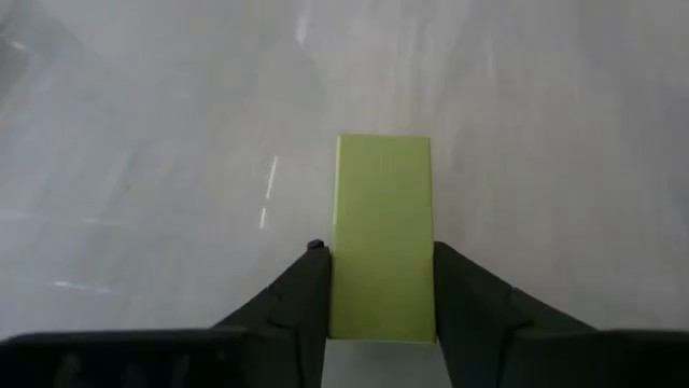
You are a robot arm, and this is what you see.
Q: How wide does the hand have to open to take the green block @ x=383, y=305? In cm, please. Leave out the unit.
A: 2.8
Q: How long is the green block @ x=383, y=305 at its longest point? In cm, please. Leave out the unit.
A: 5.8
